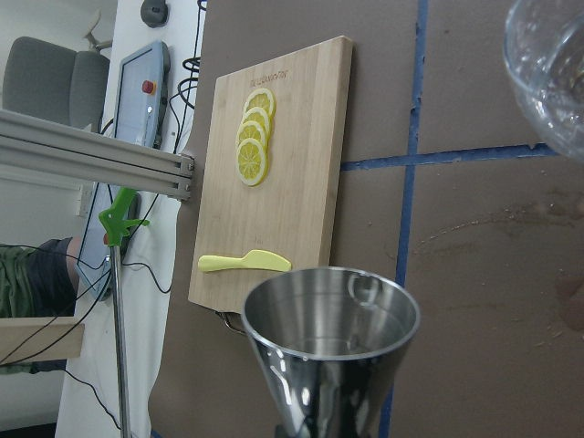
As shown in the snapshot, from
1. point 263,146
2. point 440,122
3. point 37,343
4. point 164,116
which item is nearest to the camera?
point 440,122

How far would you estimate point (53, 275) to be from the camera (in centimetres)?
133.9

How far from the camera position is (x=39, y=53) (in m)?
1.849

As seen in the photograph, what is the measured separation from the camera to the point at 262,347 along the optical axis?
14.6cm

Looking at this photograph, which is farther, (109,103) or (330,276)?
(109,103)

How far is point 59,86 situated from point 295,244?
184.8cm

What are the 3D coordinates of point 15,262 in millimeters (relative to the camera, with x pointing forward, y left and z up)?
(1396, 915, -135)

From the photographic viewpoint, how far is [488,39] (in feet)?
1.183

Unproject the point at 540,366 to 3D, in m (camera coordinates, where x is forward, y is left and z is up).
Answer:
(0.303, -0.178, -0.104)

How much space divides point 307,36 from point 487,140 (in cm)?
27.4

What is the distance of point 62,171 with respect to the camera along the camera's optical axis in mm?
532

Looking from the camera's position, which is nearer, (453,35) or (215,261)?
(453,35)

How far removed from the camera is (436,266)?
36.8 cm

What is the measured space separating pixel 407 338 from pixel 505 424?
0.774ft

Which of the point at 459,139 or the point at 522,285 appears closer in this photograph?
the point at 522,285

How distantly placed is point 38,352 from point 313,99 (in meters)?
1.008

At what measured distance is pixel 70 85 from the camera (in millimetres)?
1900

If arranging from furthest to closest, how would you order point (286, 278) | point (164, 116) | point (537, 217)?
point (164, 116) > point (537, 217) > point (286, 278)

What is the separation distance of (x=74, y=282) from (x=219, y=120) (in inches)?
38.73

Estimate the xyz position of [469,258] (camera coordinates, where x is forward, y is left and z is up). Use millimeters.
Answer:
(349, -145, -31)

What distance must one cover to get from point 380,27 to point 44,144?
41.5cm

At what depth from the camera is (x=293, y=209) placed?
47.8 centimetres

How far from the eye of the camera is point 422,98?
39.9 cm
